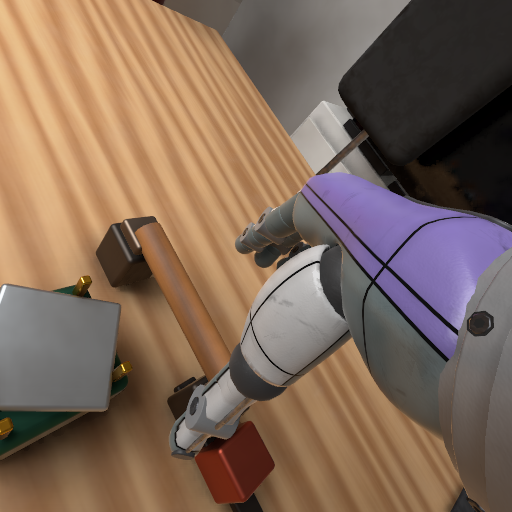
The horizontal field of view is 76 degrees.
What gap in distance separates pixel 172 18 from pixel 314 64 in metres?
1.588

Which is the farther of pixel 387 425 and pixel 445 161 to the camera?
pixel 445 161

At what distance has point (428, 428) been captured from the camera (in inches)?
2.46

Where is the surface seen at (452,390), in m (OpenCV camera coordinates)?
(0.032, 0.022, 0.054)

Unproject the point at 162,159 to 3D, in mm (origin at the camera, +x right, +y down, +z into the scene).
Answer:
(-150, -155, 528)

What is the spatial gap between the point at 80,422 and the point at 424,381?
31.3cm

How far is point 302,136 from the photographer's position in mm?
1520

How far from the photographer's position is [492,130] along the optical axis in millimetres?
1073

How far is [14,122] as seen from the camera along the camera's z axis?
397mm

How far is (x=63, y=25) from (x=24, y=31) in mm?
86

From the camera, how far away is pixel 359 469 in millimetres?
444

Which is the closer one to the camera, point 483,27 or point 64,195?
point 64,195

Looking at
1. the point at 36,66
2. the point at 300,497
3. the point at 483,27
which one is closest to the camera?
the point at 300,497

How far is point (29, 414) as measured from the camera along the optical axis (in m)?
0.218

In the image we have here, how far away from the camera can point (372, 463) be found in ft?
1.523

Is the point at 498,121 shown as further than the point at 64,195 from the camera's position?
Yes

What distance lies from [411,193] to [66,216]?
122.0 cm

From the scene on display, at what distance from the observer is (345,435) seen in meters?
0.460

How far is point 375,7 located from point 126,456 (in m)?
2.380

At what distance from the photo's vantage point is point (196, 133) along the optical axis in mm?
628

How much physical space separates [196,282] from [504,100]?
3.872 feet

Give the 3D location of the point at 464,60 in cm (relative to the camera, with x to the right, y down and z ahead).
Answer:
(55.9, -52.5, 88.0)

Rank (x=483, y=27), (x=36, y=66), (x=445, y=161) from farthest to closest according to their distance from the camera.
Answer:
(x=445, y=161) → (x=483, y=27) → (x=36, y=66)
